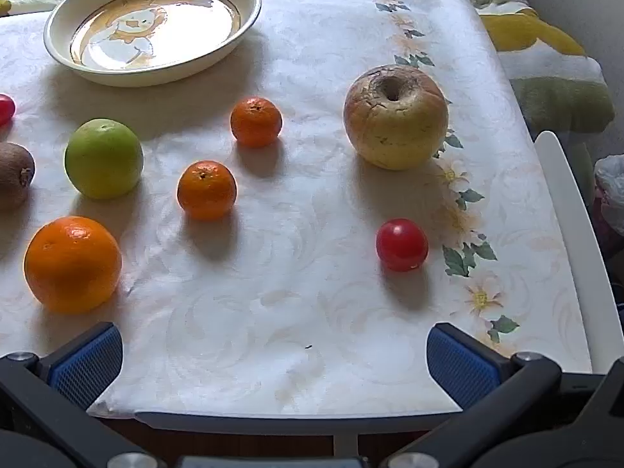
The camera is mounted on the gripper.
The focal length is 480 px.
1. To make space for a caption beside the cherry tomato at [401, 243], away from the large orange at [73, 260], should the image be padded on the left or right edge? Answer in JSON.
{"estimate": "right"}
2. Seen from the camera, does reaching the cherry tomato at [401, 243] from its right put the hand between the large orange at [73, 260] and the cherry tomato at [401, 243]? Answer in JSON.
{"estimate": "no"}
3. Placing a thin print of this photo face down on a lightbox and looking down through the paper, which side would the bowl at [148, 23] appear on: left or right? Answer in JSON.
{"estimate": "right"}
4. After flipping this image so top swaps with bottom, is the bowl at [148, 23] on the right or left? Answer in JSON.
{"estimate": "left"}
